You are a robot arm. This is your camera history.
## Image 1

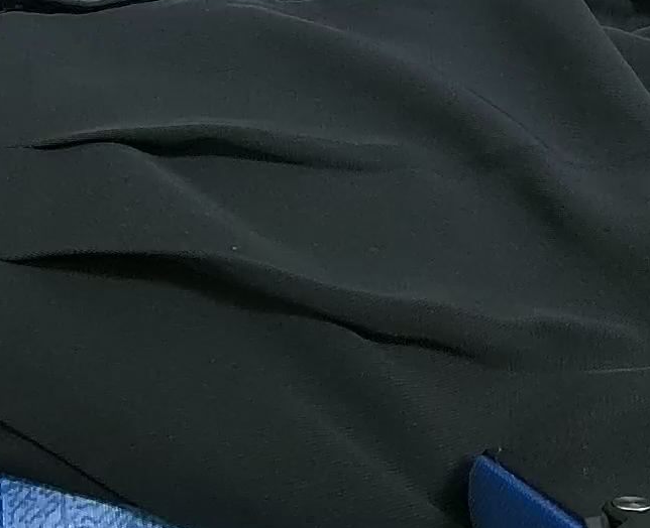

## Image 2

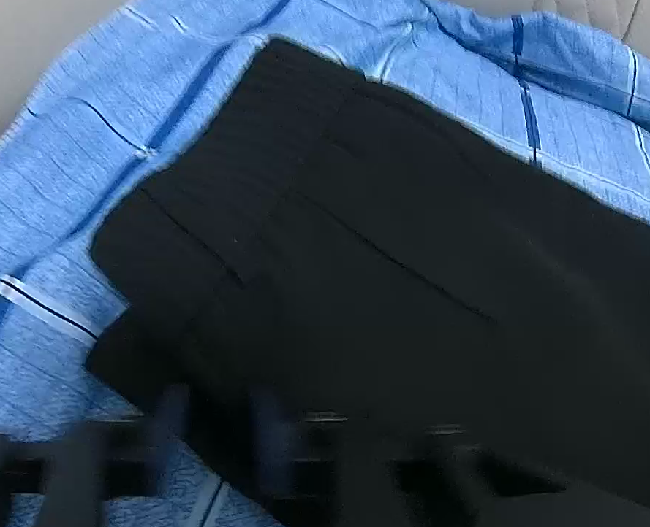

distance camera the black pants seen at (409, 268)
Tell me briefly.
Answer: Somewhere near 217 millimetres.
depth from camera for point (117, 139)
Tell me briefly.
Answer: Looks like 260 millimetres.
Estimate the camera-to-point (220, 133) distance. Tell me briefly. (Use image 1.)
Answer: 220 millimetres.
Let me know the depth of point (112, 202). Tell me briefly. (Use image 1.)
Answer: About 201 millimetres from the camera.
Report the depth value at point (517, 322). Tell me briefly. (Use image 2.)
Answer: Close to 216 millimetres.
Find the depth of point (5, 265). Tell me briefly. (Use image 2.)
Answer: Somewhere near 199 millimetres.
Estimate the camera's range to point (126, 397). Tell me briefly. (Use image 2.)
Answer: The camera is 184 millimetres from point (126, 397).
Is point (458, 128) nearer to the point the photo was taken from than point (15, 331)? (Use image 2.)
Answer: nope
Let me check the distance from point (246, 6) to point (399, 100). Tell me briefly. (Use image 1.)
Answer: Roughly 73 millimetres.
